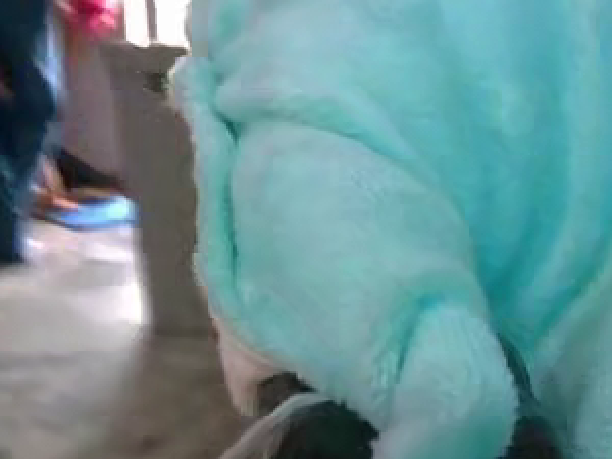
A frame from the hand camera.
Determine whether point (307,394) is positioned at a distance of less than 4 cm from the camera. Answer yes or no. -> No
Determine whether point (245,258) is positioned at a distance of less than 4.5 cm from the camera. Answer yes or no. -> No
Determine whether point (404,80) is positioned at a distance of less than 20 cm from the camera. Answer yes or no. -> Yes
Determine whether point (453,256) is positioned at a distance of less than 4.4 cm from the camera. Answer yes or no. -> No
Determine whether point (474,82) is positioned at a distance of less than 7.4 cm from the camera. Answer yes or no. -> No
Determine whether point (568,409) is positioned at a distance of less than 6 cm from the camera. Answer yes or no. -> No
